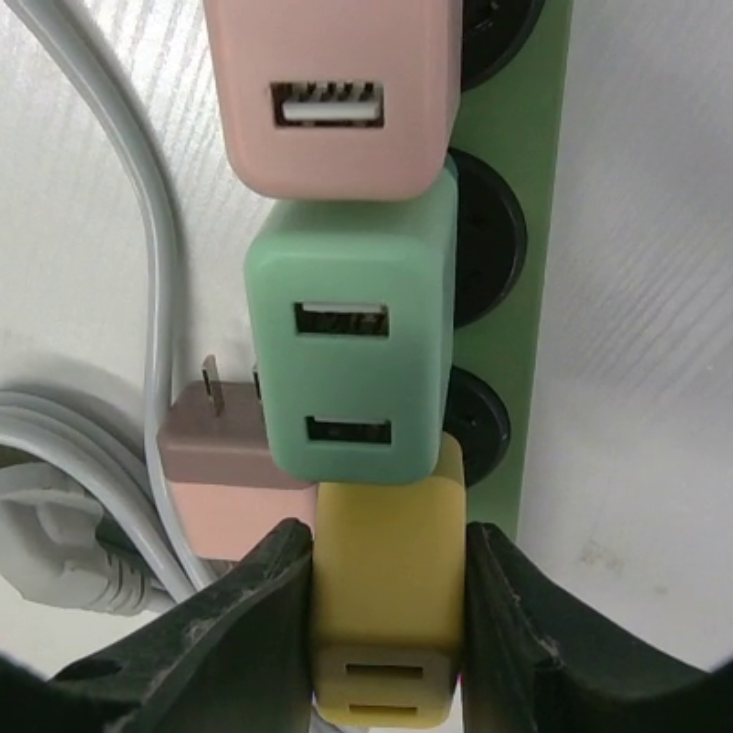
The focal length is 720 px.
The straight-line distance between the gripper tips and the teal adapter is 0.07 m.
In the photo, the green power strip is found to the right of the gripper.
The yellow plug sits 0.03 m from the gripper's fingertips.
